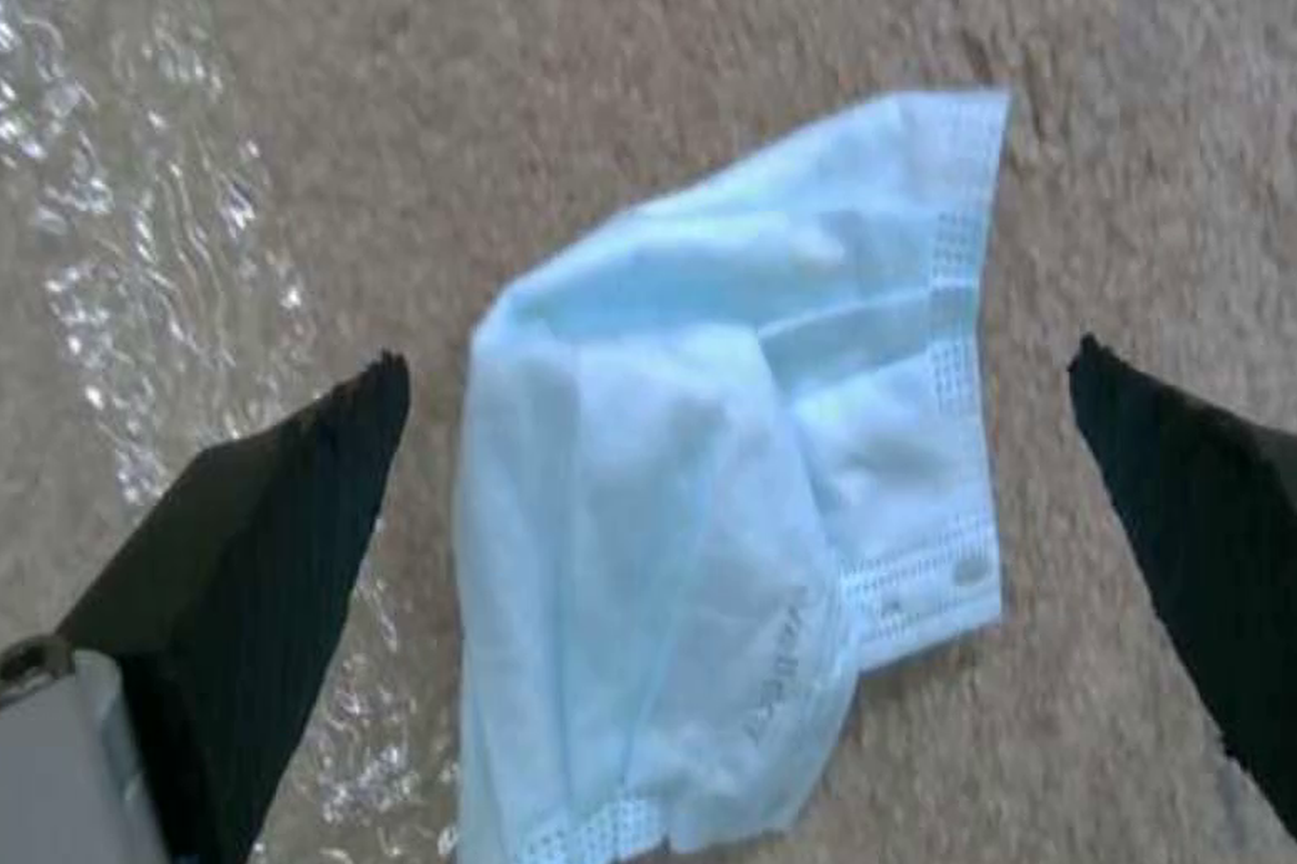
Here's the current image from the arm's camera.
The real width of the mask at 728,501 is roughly 106 millimetres.
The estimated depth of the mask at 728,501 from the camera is 145 millimetres.
